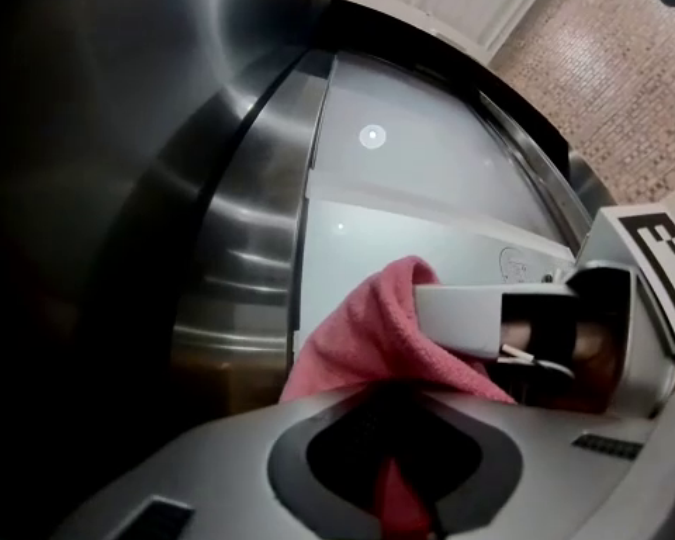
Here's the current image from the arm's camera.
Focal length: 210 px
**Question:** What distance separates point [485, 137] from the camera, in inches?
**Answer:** About 23.6 inches.

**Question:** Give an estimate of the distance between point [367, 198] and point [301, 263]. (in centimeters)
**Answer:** About 13.2 centimeters.

